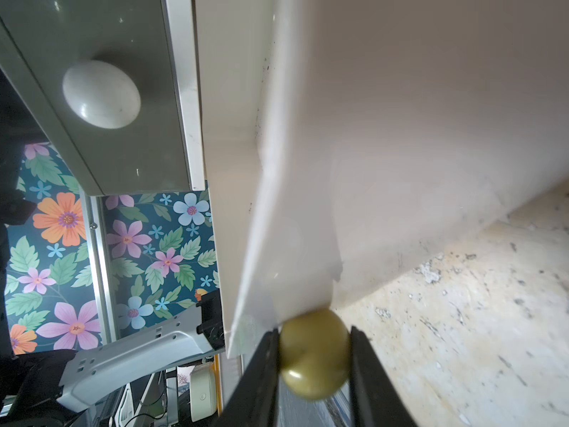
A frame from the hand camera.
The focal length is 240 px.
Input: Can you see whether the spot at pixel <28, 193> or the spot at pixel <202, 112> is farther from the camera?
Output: I think the spot at pixel <28, 193>.
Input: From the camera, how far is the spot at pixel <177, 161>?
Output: About 7.3 inches from the camera.
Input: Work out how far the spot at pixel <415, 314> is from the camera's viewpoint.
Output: 6.7 inches from the camera.
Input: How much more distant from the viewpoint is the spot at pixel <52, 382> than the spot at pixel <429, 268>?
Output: It's 8.4 inches deeper.
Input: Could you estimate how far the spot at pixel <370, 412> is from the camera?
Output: It's about 2.3 inches away.
